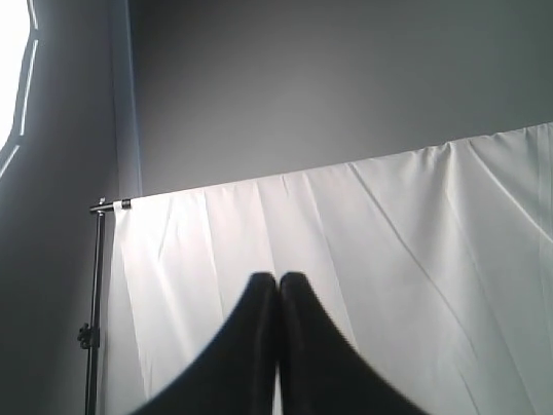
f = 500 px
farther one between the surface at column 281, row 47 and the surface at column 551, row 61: the surface at column 281, row 47
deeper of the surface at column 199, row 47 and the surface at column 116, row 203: the surface at column 199, row 47
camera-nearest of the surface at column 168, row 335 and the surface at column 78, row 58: the surface at column 168, row 335
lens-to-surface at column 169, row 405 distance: 7 cm
